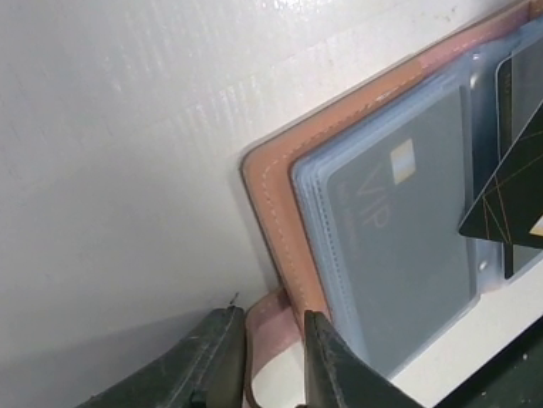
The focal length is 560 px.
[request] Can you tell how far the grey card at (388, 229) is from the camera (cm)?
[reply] 16.1 cm
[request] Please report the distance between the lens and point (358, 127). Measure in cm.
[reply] 14.5 cm
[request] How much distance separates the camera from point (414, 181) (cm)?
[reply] 15.9 cm
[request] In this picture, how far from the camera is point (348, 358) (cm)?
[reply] 10.1 cm
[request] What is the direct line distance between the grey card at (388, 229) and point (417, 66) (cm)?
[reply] 4.5 cm
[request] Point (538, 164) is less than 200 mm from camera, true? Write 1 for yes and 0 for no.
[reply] 1
